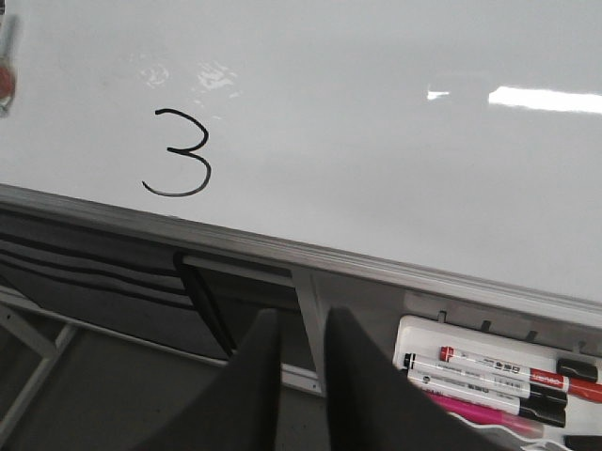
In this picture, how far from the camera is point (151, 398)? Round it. 120 centimetres
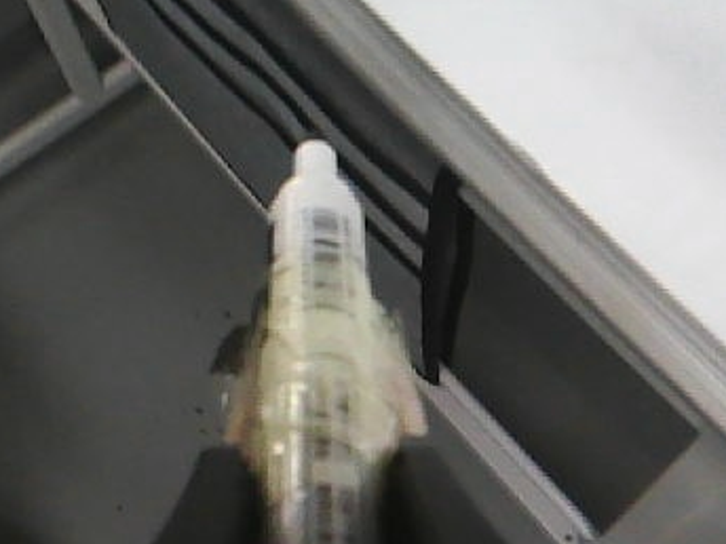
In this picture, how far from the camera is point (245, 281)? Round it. 124 centimetres
